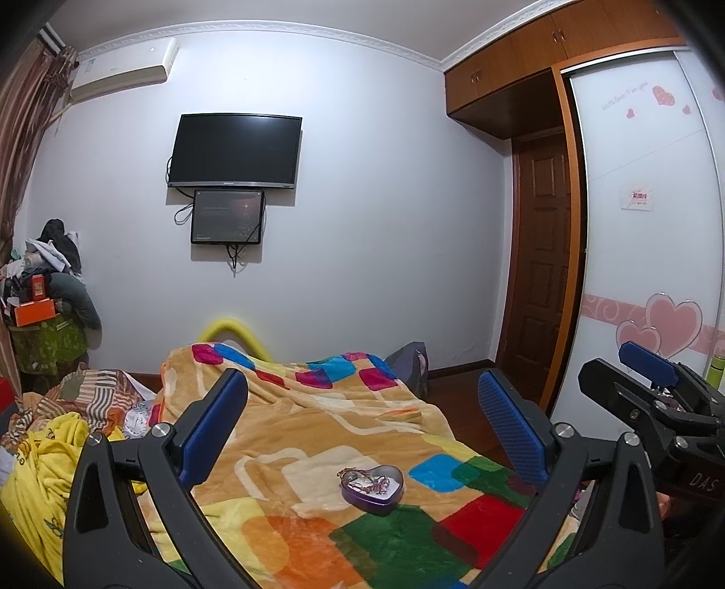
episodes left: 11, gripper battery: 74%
Of the point at (394, 465) and the point at (576, 409), which has the smaller depth?
Answer: The point at (394, 465).
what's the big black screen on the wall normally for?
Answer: It's normally used for watching shows or videos.
I need to know which of the point at (186, 206) and the patchwork blanket at (290, 435) is farther from the camera.
Answer: The point at (186, 206).
How far are the patchwork blanket at (290, 435) and the purple heart-shaped tin at (373, 488) from each other? Measure in cm. Roughly is fine. Spell it out.
Answer: Twenty centimetres.
Tell me the distance from the camera to the purple heart-shaped tin at (373, 488). Measure in cm. Roughly is fine. Spell it out.
Answer: Thirty-six centimetres.
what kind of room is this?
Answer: A bedroom.
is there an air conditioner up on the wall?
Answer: Yes, at the upper left.
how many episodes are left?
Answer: There are 11 episodes left.
